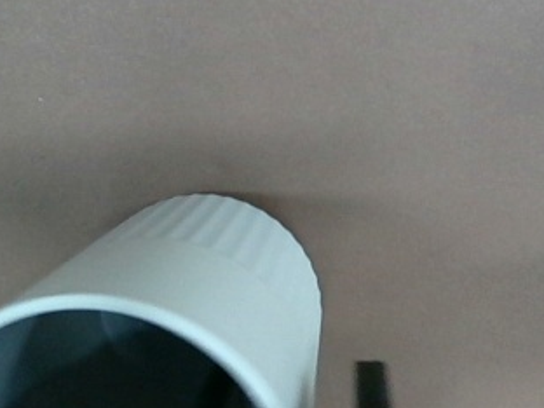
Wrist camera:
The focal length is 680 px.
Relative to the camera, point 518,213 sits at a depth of 199 mm.
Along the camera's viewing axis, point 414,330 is 213 mm out.
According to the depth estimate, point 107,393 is 197 mm from the camera.
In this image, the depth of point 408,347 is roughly 214 mm.
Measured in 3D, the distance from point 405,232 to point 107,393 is 97 mm.
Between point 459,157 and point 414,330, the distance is 57 mm.
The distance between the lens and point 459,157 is 197 mm.
